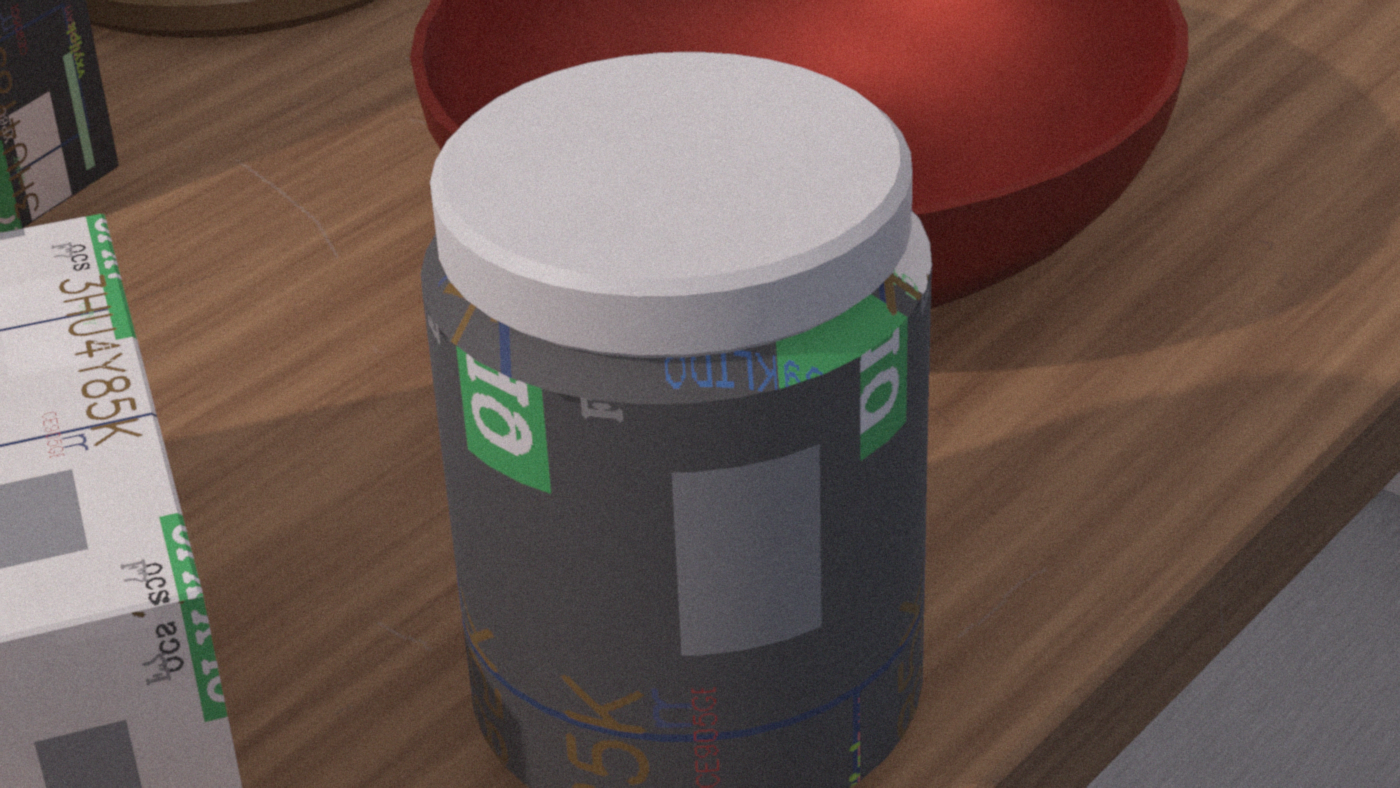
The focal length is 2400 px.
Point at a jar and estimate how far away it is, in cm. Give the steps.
Location: (684, 423)
Edges: (438, 420), (927, 420)
Apparent size = 927 - 438 = 489 px
True size ≈ 8.5 cm
Depth = focal length · true size / apparent size = 2400 · 8.5 / 489 = 41.7 cm
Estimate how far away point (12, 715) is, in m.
0.394
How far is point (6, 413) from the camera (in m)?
0.437
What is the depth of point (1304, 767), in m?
1.410
